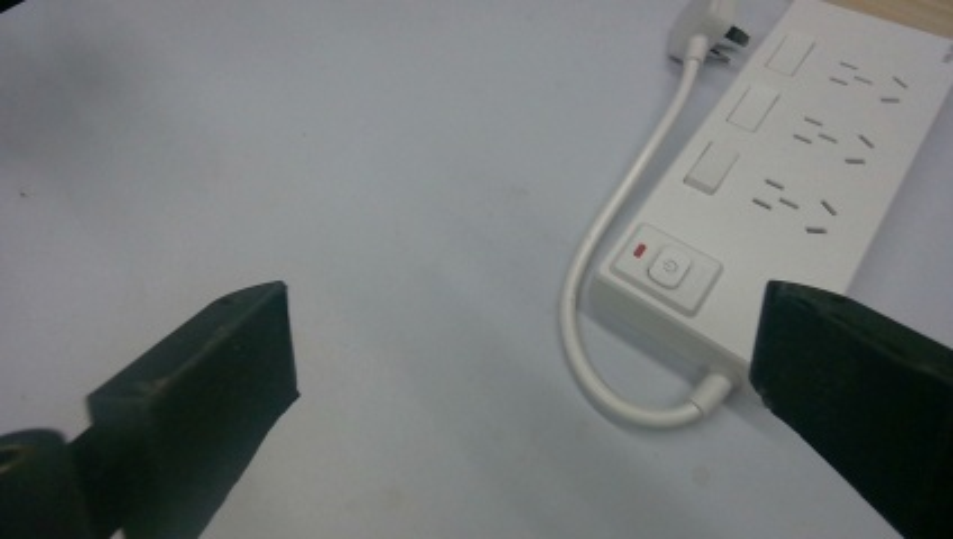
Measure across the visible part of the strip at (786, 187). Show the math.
True size ≈ 8.7 cm
Opposite edges: (701, 126), (867, 246)
Size in the image = sqrt((867 - 701)^2 + (246 - 126)^2) = 205 px
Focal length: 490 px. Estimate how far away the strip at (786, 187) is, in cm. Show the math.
Depth = focal length * true size / size in the image = 490 * 8.7 / 205 = 20.8 cm
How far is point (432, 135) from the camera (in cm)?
28.3
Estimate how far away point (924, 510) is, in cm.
6.4
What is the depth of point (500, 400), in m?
0.209
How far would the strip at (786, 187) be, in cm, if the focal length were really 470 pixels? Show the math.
Depth = focal length * true size / size in the image = 470 * 8.7 / 205 = 19.9 cm
